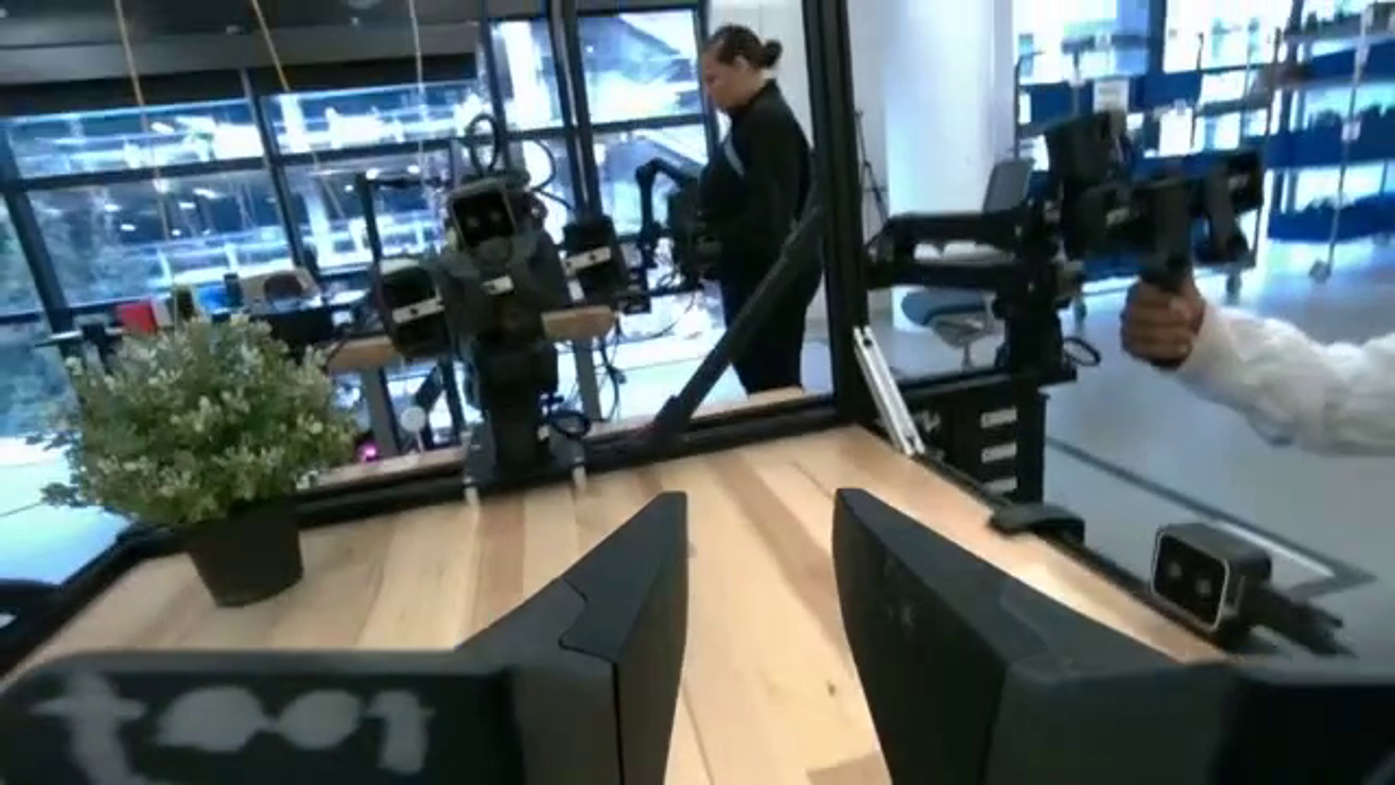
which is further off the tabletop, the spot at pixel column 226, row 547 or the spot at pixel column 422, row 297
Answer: spot at pixel column 422, row 297
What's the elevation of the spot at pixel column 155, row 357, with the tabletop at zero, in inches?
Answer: 7.9
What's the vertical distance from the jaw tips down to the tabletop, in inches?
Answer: 8.6
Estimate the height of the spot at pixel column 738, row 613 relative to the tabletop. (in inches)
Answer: 0.0
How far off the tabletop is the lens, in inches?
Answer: 10.6
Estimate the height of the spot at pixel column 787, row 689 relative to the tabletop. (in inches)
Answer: 0.0
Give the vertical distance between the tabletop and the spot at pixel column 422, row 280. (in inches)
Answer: 8.9
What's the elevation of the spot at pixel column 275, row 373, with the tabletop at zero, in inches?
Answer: 6.9
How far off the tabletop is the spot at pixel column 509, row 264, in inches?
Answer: 9.0
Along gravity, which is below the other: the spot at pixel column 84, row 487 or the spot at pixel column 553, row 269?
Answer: spot at pixel column 84, row 487
